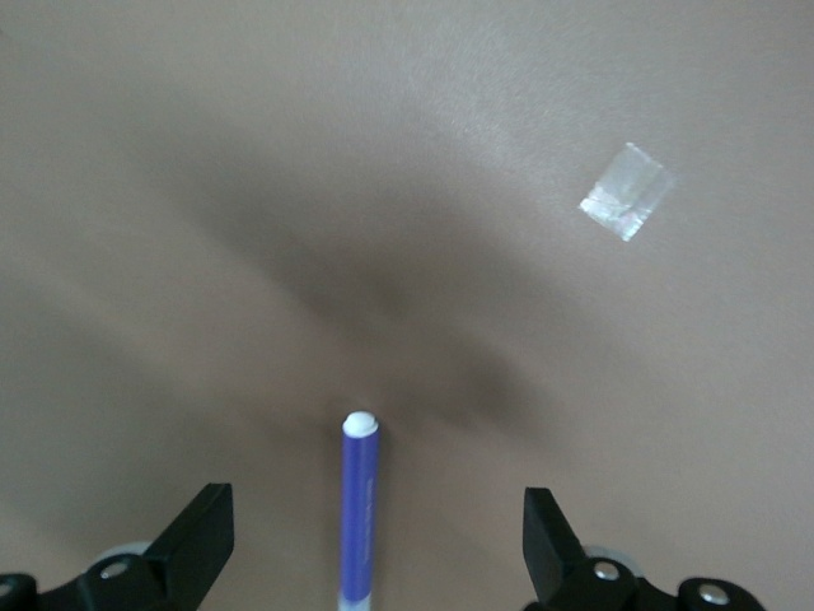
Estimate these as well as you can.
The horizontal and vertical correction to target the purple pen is 0.014 metres to the left and 0.036 metres down.
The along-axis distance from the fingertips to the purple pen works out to 0.060 metres.
